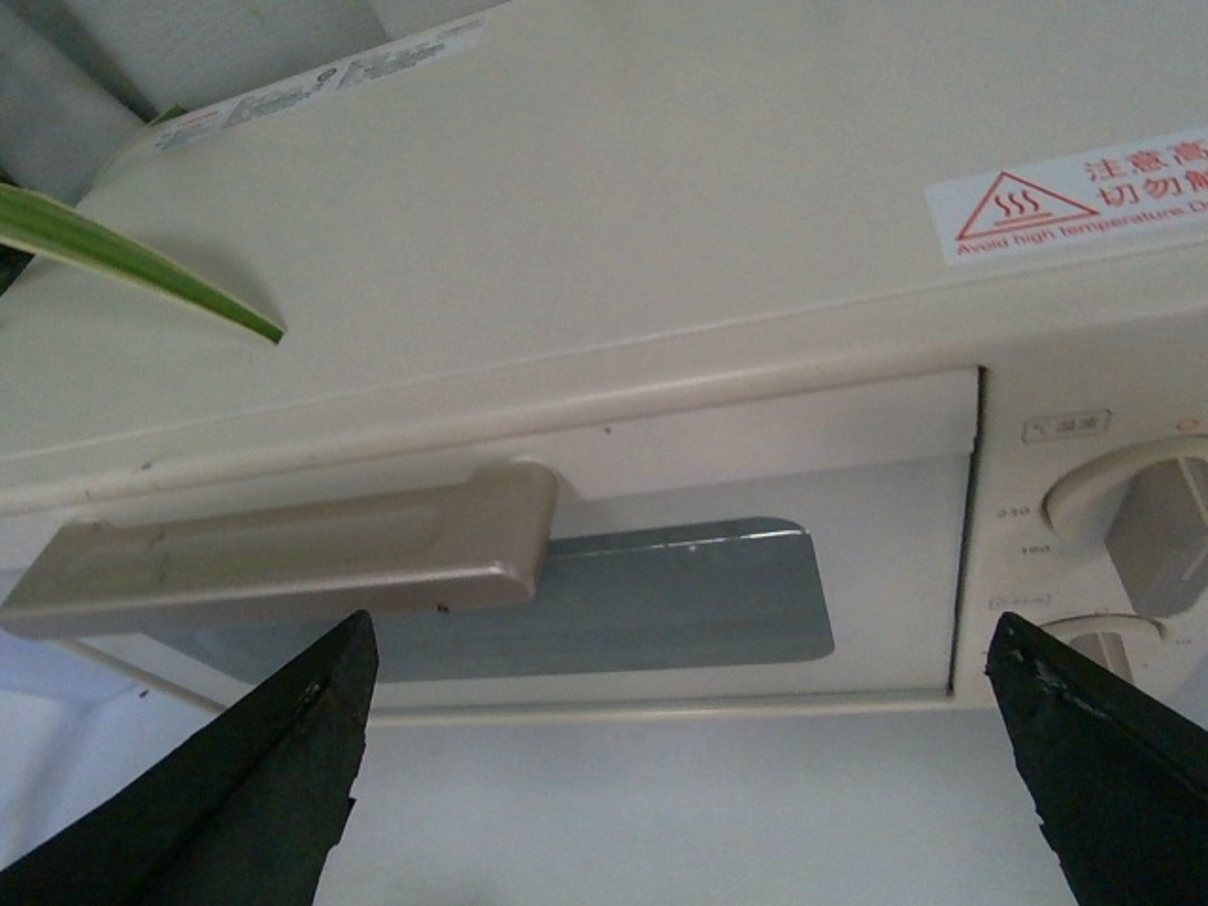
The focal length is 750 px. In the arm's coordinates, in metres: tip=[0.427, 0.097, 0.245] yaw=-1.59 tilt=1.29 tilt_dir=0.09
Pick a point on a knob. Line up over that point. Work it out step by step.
Knob: pixel (1152, 518)
Spot straight below the gripper: (666, 634)
Error right in the picture ≈ 0.079 m
Error up in the picture ≈ 0.033 m
Picture right, in the arm's axes = (cos(yaw), sin(yaw)) = (cos(-1.59), sin(-1.59)) = (-0.019, -1.000)
Picture up, in the arm's axes = (-sin(yaw), cos(yaw)) = (1.000, -0.019)
Move = error right × picture right + error up × picture up = 0.079 × (-0.019, -1.000) + 0.033 × (1.000, -0.019) = (0.031, -0.080) m
Target = tip + move = (0.427, 0.097) + (0.031, -0.080) = (0.458, 0.017) m
Length of the move = √(0.031² + (-0.080)²) = 0.086 m
Already lined up (within 0.02 m)? 0.086 ≥ 0.02, so no
